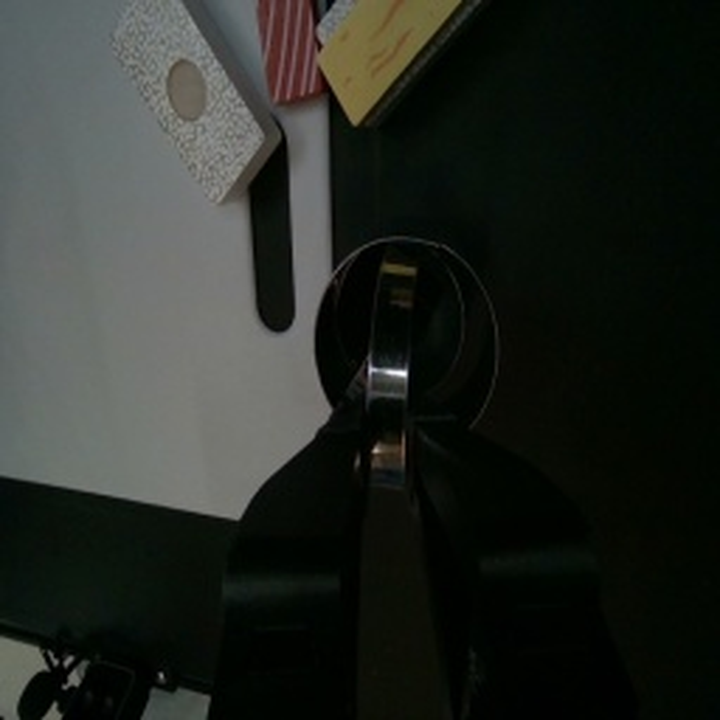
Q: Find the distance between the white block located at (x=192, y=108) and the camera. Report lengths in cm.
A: 18.3 centimeters
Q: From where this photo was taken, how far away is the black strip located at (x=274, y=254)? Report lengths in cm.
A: 21.7 centimeters
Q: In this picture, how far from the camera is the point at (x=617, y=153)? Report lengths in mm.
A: 167 millimeters
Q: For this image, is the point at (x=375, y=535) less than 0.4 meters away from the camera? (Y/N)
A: Y
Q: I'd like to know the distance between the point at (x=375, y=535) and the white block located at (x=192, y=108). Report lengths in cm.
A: 18.1 centimeters
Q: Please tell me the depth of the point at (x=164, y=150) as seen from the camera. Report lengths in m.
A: 0.219 meters
